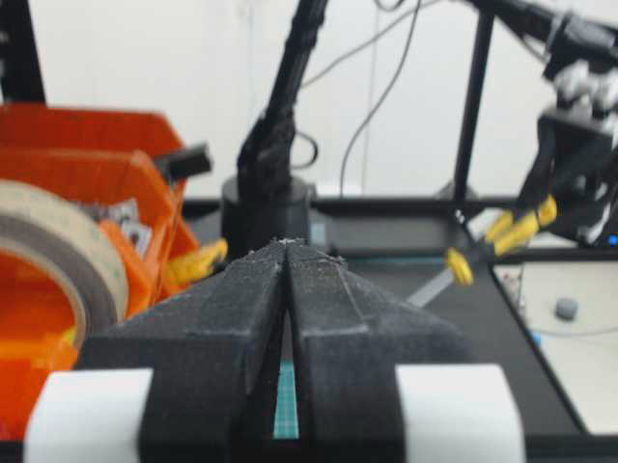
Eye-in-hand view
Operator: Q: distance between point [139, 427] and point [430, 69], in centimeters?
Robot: Approximately 160.2 cm.
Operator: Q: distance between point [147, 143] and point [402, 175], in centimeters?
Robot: Approximately 124.6 cm.
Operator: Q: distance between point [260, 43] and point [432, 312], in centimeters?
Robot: Approximately 85.4 cm.
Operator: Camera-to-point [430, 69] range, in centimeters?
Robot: Approximately 156.7 cm.
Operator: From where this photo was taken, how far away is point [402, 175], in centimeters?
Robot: Approximately 169.5 cm.
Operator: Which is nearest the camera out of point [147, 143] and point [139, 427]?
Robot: Point [139, 427].
